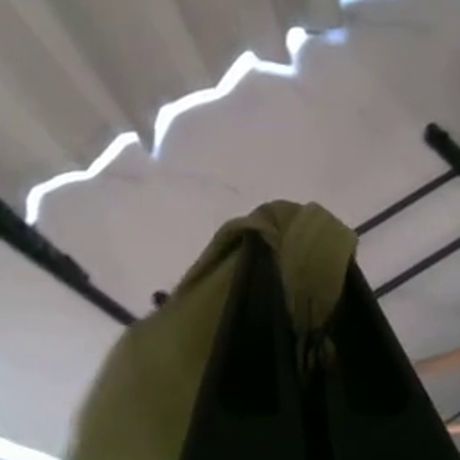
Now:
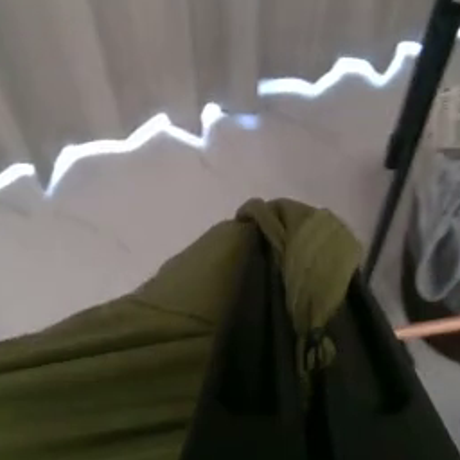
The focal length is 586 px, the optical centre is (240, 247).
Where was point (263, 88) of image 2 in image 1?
out of view
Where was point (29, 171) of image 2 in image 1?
[133, 139]
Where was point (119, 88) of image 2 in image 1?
[199, 38]
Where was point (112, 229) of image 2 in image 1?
[221, 176]
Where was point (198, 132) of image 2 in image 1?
[287, 60]
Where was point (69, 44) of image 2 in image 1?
[140, 2]
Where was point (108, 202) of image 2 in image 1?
[212, 151]
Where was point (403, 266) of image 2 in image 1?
out of view
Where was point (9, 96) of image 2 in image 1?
[98, 69]
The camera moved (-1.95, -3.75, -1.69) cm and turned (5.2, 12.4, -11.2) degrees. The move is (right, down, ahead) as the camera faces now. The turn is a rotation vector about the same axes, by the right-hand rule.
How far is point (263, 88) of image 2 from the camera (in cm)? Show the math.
Same point in image 1: out of view, so can't triangulate
Depth ≈ 161.1 cm
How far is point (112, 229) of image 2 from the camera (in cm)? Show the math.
Same point in image 1: (221, 176)
Lens distortion: small
Without the rotation = (221, 176) rotated by (-5.2, -12.4, 11.2) degrees = (102, 213)
Disparity in y = 213 − 229 = -16 px
Pixels from centre = 213 − 247 = -34 px
Depth = (focal length × move down − pixels from centre × move ahead) ÷ disparity = (586 × (-3.75) − (-34) × (-1.69)) ÷ (-16) = (-2197.5 − 57.46) ÷ (-16) = -2254.96 ÷ (-16) = 140.9 cm
